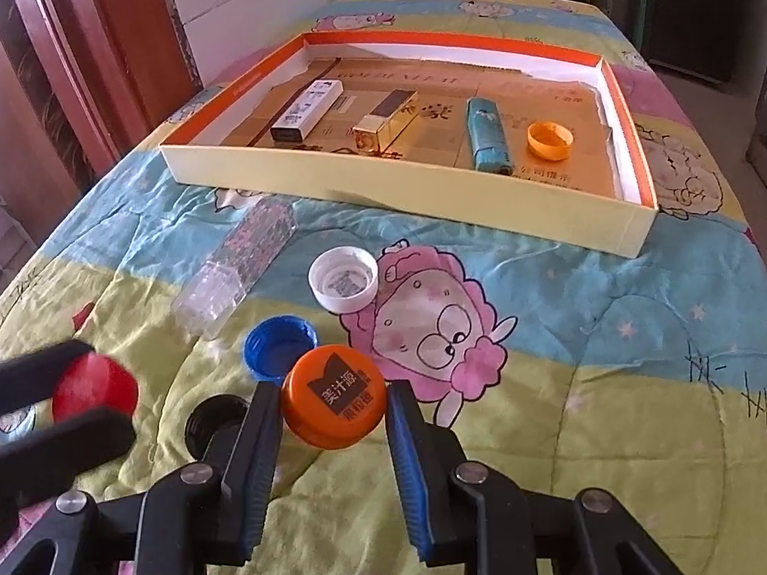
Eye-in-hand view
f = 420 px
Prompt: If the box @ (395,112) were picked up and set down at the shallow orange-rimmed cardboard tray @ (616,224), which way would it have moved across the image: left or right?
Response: right

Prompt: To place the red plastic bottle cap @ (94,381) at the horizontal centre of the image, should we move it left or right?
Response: right

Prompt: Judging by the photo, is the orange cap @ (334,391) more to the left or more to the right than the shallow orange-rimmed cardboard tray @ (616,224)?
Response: left

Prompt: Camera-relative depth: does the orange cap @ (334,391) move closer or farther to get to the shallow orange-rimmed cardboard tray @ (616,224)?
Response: farther

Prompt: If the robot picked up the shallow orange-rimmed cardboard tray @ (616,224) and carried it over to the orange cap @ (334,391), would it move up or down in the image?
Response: down

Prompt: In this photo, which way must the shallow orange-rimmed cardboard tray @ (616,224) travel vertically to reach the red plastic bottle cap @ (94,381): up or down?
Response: down

